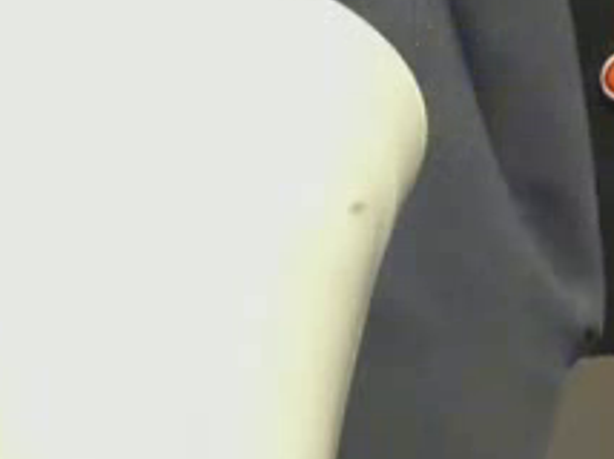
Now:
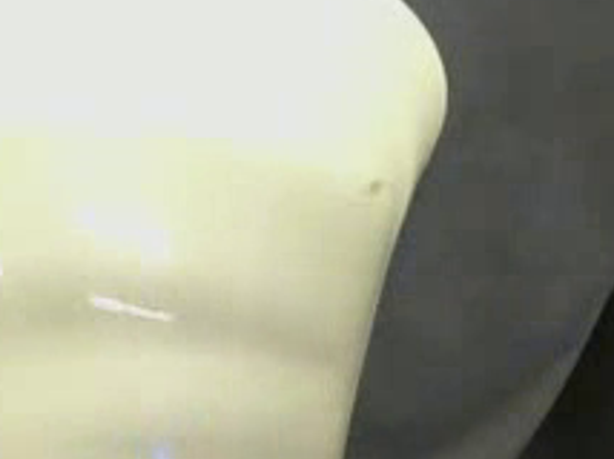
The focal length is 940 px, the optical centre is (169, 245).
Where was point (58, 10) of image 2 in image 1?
moved
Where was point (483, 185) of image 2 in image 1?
out of view
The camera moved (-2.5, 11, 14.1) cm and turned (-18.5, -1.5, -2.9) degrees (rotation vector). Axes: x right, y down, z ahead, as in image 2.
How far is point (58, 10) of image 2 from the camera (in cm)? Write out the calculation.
Same point in image 1: it moved, so can't triangulate
Estimated depth ≈ 11.4 cm
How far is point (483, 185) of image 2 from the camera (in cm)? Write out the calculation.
Same point in image 1: out of view, so can't triangulate
Estimated depth ≈ 17.6 cm
